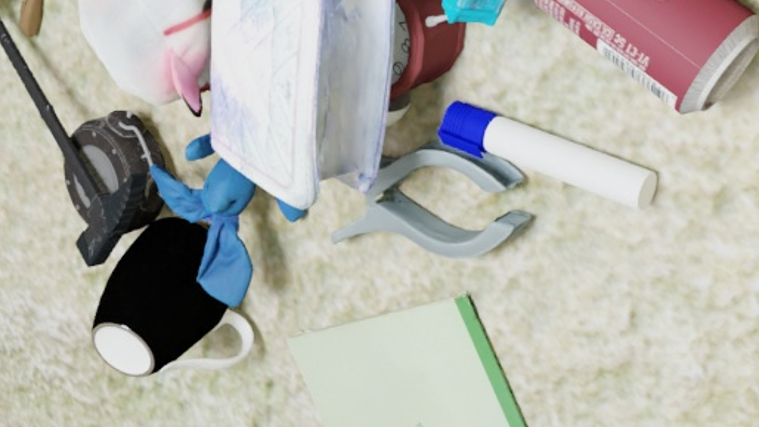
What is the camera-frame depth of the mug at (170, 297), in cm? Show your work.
Edge pixels: (91, 332), (255, 332)
True size across the view: about 12.0 cm
Apparent size = 255 - 91 = 164 px
Focal length: about 1350 px
Depth = focal length * true size / apparent size = 1350 * 12.0 / 164 = 98.8 cm
